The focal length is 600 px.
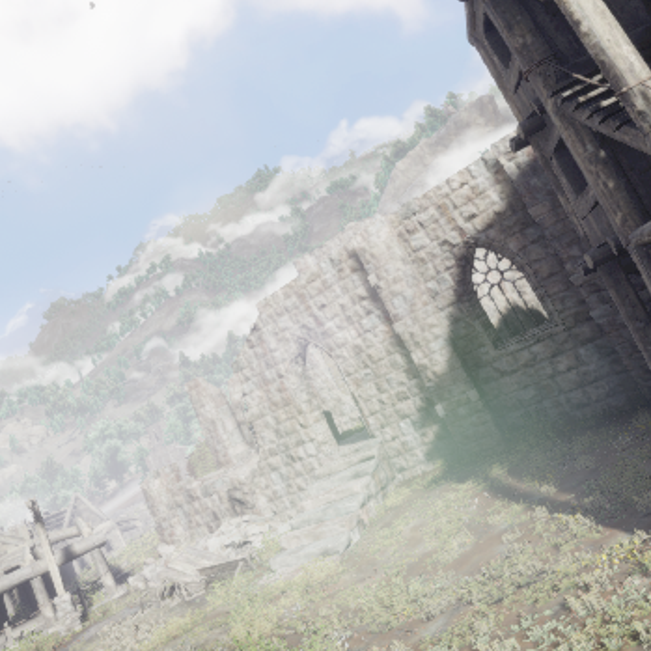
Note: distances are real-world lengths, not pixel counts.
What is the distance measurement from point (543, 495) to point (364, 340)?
7.33m

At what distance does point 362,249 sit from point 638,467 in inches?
366

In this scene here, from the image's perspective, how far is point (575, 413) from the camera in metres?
17.0

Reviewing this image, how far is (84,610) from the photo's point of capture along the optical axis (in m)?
23.3

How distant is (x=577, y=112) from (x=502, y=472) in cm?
963

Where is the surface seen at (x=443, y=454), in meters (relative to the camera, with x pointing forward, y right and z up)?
(19.03, 3.35, -3.73)

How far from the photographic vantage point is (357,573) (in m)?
15.0

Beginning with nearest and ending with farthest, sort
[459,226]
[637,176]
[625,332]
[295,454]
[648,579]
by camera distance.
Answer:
[648,579], [637,176], [625,332], [459,226], [295,454]

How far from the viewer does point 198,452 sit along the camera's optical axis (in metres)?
38.4

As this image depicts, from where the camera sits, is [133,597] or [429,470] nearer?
[429,470]

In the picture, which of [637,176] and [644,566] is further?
[637,176]

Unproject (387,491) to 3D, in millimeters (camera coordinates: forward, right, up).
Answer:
(19063, 1688, -4896)

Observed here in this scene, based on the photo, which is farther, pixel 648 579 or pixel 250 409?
pixel 250 409

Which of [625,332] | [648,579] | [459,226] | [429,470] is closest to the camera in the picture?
[648,579]

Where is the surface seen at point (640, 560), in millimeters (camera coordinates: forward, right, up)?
(8507, 3887, -2899)

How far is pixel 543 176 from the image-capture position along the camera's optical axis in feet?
52.7

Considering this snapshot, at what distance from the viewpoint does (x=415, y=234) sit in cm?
1840

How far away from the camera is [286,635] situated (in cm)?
1192

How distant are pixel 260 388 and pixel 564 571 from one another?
46.3 ft

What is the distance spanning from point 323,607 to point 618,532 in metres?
6.00

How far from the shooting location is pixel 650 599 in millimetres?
7799

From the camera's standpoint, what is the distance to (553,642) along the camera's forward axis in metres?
7.73

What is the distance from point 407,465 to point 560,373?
548 cm
